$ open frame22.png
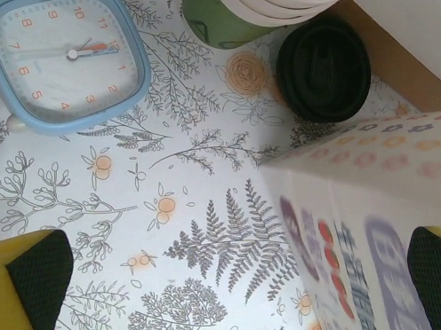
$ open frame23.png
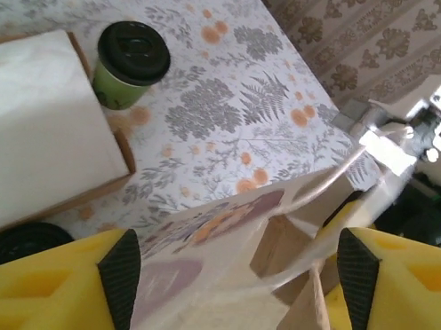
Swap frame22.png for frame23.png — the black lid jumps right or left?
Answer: left
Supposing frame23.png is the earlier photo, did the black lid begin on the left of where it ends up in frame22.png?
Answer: yes
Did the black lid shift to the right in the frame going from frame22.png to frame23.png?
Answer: no
